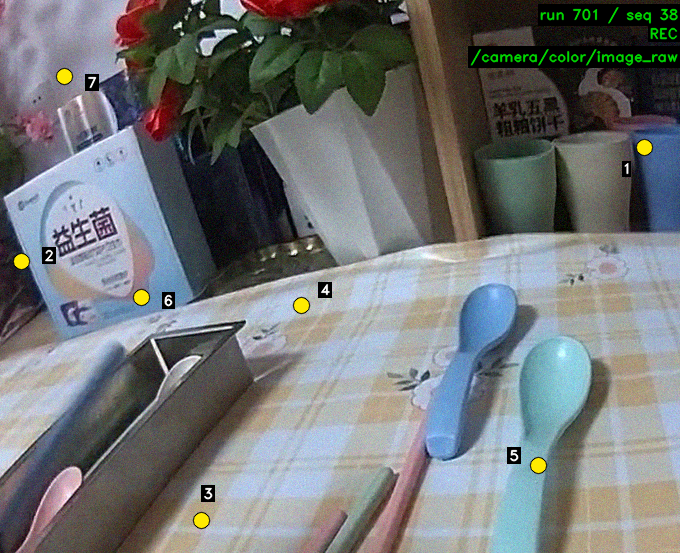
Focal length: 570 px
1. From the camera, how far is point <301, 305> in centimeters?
48.4 cm
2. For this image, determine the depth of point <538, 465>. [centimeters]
19.6 cm
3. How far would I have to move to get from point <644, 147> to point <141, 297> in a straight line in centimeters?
60.2 cm
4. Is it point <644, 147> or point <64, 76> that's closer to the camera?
point <644, 147>
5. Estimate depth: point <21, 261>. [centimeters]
102.7 cm
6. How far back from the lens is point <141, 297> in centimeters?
72.2 cm
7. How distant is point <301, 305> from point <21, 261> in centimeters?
81.9 cm
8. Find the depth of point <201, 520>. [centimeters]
25.8 cm
